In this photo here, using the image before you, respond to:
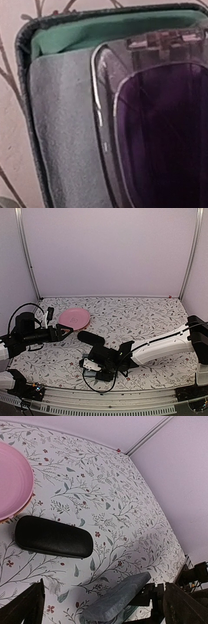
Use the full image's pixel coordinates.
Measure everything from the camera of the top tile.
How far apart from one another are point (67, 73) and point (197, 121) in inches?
1.66

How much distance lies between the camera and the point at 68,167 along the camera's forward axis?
0.09 metres

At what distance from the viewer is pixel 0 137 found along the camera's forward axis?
0.344 feet

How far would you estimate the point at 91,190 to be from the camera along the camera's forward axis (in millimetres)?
93

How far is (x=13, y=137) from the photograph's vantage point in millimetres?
105

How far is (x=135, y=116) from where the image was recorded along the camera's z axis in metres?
0.09

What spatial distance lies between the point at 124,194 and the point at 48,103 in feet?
0.12

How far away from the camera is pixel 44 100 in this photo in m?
0.09

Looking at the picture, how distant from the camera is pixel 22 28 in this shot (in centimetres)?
10.3

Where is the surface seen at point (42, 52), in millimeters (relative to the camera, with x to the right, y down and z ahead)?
(-20, -16, 95)

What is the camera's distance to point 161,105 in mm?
87

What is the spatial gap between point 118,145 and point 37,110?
0.087 ft

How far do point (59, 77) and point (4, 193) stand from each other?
4.9 cm

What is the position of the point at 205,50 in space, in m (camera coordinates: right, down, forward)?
(0.030, -0.016, 0.086)

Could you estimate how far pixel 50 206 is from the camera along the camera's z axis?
0.09 meters

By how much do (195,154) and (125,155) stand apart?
2.1cm

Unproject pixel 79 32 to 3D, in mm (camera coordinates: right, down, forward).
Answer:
(-8, -22, 94)

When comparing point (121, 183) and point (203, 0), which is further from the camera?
point (203, 0)
